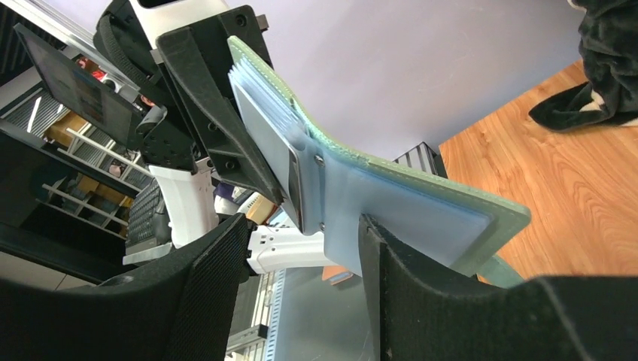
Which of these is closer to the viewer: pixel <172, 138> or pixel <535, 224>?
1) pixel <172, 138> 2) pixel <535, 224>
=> 1) pixel <172, 138>
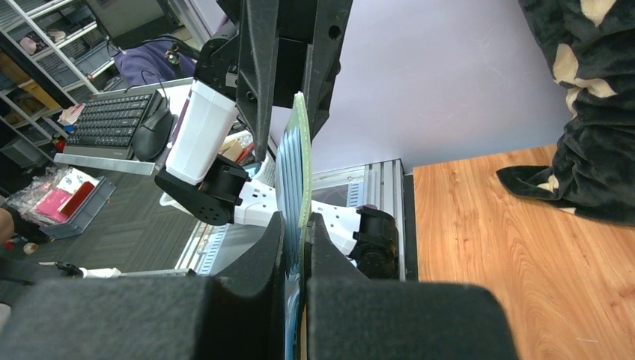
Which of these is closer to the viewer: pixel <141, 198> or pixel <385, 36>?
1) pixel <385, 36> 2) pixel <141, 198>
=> 1) pixel <385, 36>
